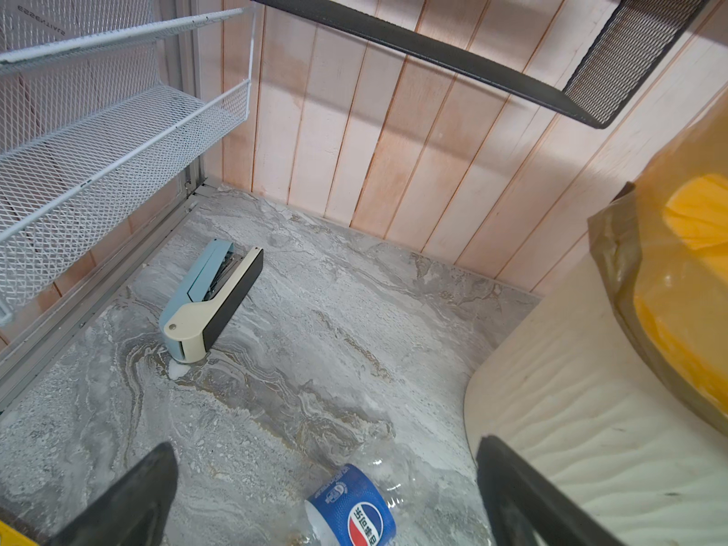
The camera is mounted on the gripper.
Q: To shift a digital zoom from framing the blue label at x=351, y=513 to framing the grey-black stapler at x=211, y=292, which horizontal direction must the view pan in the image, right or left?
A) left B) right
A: A) left
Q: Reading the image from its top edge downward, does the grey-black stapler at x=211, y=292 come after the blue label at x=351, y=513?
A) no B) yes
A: A) no
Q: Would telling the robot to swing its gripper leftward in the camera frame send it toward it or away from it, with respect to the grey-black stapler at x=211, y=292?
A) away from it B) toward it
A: B) toward it
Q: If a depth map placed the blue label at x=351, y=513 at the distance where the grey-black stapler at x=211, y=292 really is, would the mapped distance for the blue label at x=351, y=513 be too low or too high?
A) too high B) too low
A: A) too high
